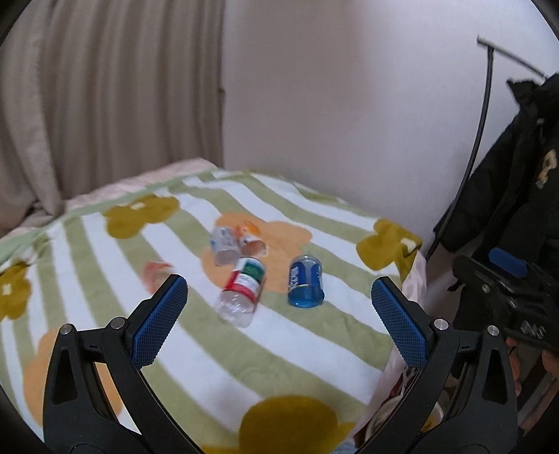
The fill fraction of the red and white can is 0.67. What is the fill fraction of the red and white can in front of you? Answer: The red and white can has a fill fraction of 0.67.
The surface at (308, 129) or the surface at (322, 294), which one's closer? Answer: Weighing the surface at (322, 294) against the surface at (308, 129) for camera distance, the nearer is the surface at (322, 294).
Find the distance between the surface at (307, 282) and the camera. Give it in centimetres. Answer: The camera depth at the surface at (307, 282) is 40.9 cm.
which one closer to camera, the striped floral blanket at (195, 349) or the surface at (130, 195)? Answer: Between the striped floral blanket at (195, 349) and the surface at (130, 195), the one that comes first in depth is the striped floral blanket at (195, 349).
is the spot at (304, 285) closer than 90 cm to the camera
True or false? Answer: True
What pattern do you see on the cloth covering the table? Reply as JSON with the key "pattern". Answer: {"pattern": "stripes with large blotchy flower-like shapes"}
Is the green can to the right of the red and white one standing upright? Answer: The can to the right of the red and white one is standing upright, but it is blue, not green.
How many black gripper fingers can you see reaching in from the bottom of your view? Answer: I can see two black gripper fingers.
